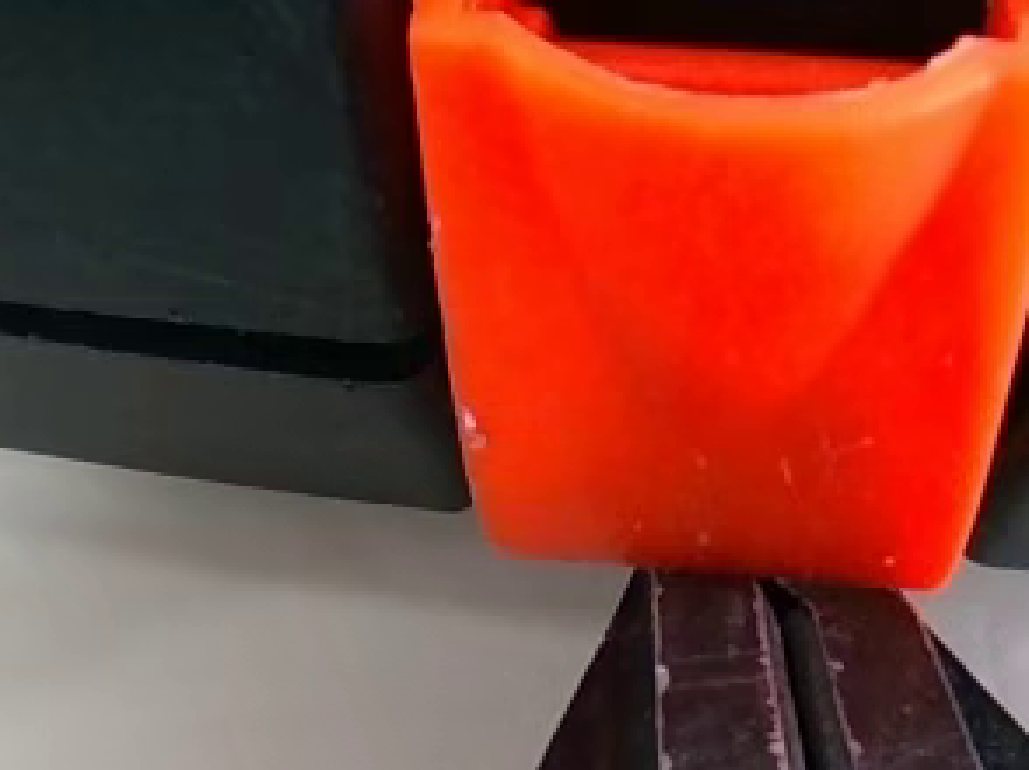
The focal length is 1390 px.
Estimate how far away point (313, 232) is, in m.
0.07
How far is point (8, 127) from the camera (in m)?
0.06
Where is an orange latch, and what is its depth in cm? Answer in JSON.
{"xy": [736, 278], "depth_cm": 6.2}
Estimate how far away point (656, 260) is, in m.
0.06
